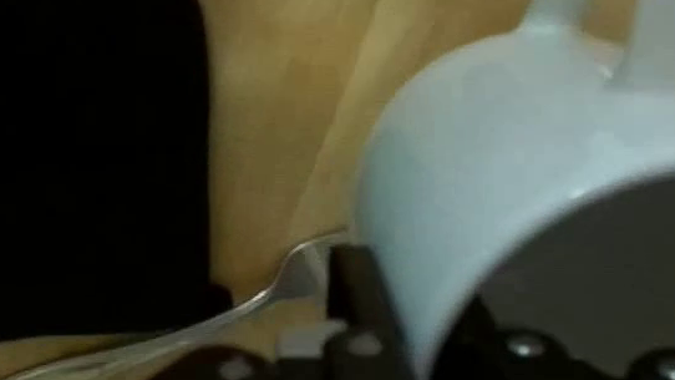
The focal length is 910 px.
1. Compute the depth difference, the point at (x=253, y=246) minus the point at (x=663, y=102).
8.5 inches
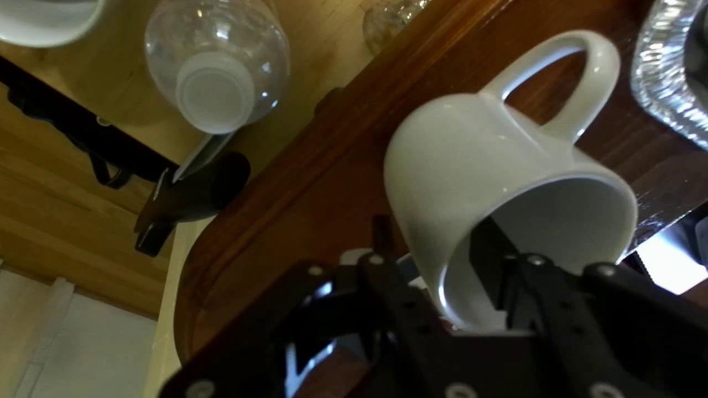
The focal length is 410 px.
2. Compute the depth difference, the dark-brown counter seen at (x=332, y=182) minus the white mug seen at (x=453, y=143).
2.5 inches
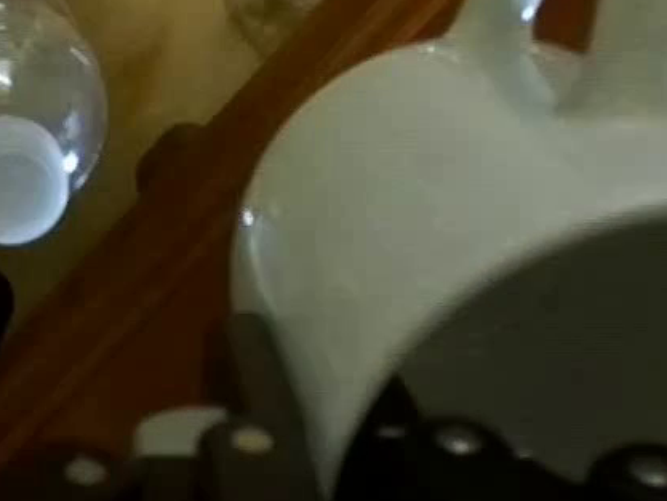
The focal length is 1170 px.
3. Compute the depth difference, the point at (x=631, y=266) minus the white mug seen at (x=474, y=141).
1.8 inches
